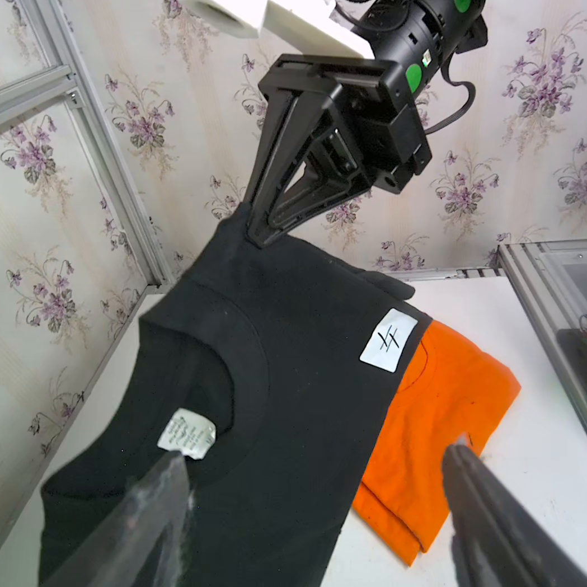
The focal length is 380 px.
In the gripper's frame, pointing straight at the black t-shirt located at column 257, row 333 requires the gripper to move down.
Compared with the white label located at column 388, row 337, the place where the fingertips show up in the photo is lower.
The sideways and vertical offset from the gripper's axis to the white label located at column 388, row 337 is 4.1 centimeters right and 5.8 centimeters down.
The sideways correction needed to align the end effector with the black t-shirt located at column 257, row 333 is 3.2 centimeters left.
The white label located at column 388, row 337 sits 22.7 centimeters from the camera.
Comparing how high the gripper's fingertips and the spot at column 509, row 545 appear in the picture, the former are higher.
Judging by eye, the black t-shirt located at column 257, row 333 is 18.8 centimeters from the camera.
